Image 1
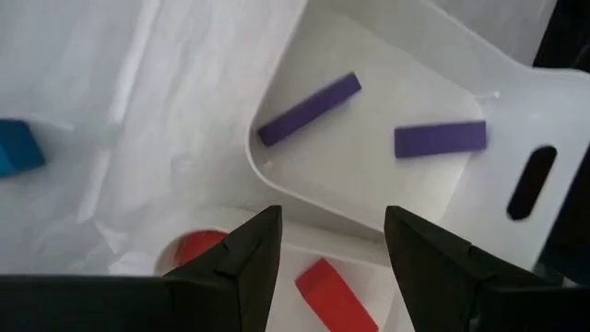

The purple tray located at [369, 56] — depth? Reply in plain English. Maybe 229 millimeters.
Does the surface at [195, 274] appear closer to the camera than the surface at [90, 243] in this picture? Yes.
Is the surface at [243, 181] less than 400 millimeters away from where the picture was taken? Yes.
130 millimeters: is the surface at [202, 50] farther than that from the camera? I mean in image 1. Yes.
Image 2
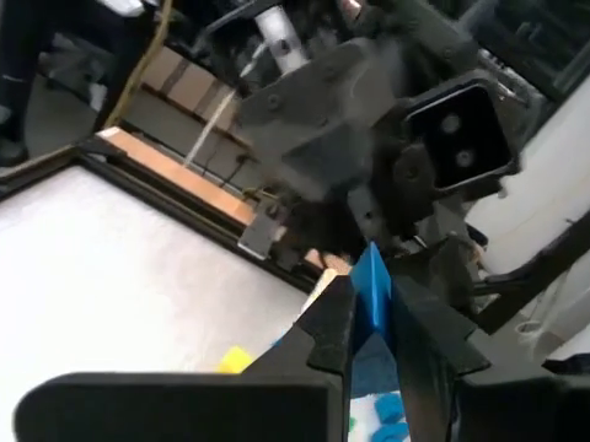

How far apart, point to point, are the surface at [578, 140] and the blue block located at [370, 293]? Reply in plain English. My estimate is 3242 millimeters.
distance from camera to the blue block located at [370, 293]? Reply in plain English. Depth: 97 millimeters.
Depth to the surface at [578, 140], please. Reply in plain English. 2618 millimeters, roughly.
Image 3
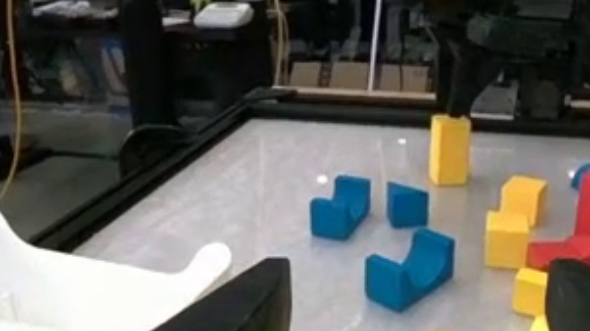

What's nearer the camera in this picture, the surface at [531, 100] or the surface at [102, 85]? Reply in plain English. That would be the surface at [531, 100].
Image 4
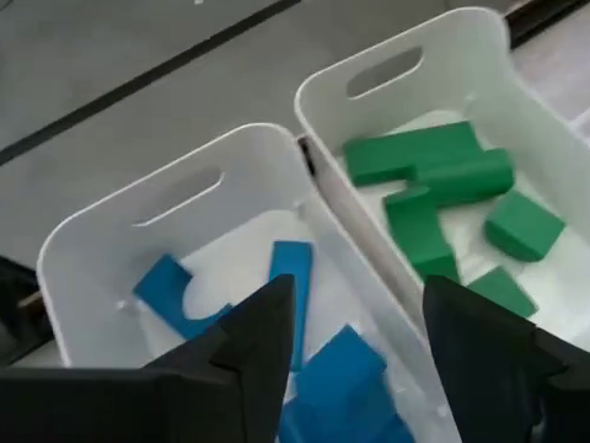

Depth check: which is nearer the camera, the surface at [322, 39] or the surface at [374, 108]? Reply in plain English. It's the surface at [374, 108].
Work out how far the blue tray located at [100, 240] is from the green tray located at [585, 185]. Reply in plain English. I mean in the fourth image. I get 280 millimeters.
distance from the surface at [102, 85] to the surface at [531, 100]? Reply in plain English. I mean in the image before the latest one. Roughly 3186 millimeters in a straight line.
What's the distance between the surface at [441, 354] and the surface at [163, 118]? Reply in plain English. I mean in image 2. It's about 3073 millimeters.
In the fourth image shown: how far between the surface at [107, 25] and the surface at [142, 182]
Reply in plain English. roughly 1917 millimeters
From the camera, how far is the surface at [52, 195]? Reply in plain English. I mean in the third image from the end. Its depth is about 556 millimeters.
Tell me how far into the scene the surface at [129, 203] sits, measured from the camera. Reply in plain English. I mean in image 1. 205 millimeters, roughly.
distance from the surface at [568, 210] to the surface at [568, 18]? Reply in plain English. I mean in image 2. Estimated: 1373 millimeters.
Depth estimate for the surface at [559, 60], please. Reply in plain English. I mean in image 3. Looks like 674 millimeters.
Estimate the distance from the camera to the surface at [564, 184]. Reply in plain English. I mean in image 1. About 184 millimeters from the camera.
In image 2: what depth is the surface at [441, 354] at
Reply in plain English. The camera is 62 millimeters from the surface at [441, 354].
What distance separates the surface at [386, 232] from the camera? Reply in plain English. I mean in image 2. Roughly 192 millimeters.
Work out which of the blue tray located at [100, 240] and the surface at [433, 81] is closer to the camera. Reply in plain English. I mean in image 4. Closer: the blue tray located at [100, 240]
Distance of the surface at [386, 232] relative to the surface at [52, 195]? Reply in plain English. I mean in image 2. Best guess: 520 millimeters.
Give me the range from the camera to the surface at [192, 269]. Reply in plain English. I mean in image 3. Roughly 338 millimeters from the viewpoint.
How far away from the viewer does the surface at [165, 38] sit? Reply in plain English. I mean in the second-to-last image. I'd estimate 2067 millimeters.
